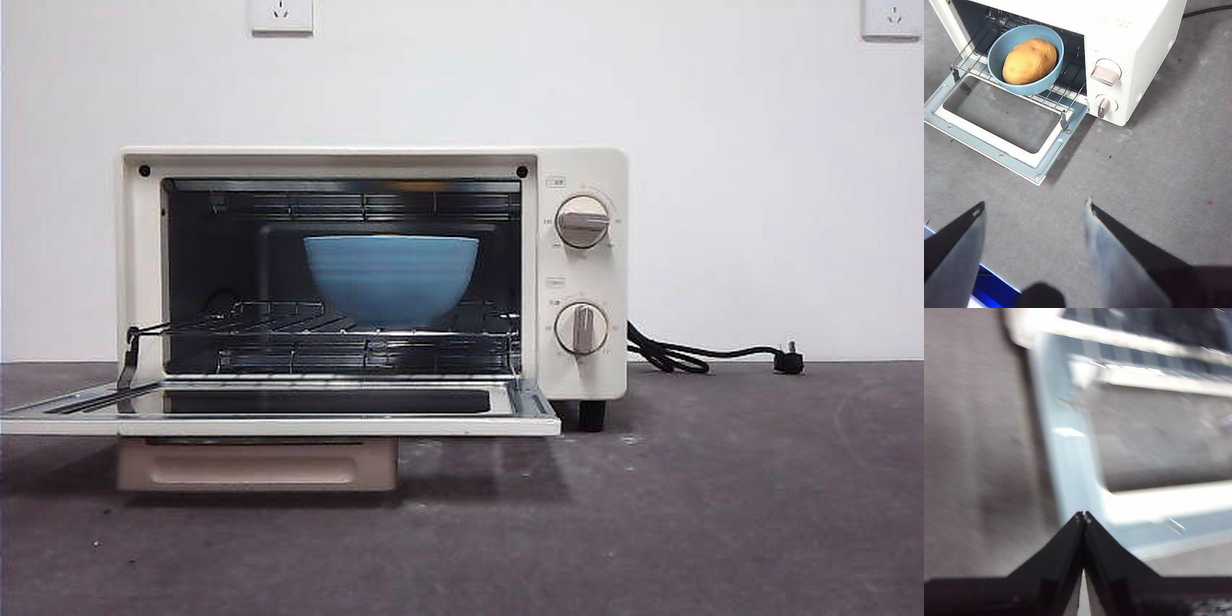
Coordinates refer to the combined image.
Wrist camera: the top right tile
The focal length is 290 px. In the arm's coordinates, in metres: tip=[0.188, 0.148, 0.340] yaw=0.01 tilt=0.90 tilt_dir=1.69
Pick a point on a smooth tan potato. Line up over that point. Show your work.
Smooth tan potato: pixel (1030, 61)
Spot straight below the gripper: (1066, 284)
Offset right in the picture ≈ -0.032 m
Offset up in the picture ≈ 0.289 m
Picture right, in the arm's axes = (cos(yaw), sin(yaw)) = (cos(0.01), sin(0.01)) = (1.000, 0.010)
Picture up, in the arm's axes = (-sin(yaw), cos(yaw)) = (-0.010, 1.000)
Move = offset right × picture right + offset up × picture up = -0.032 × (1.000, 0.010) + 0.289 × (-0.010, 1.000) = (-0.035, 0.289) m
Goal = tip + move = (0.188, 0.148) + (-0.035, 0.289) = (0.153, 0.437) m
Length of the move = √((-0.035)² + 0.289²) = 0.291 m
Lined up before moving (within 0.02 m)? 0.291 ≥ 0.02, so no
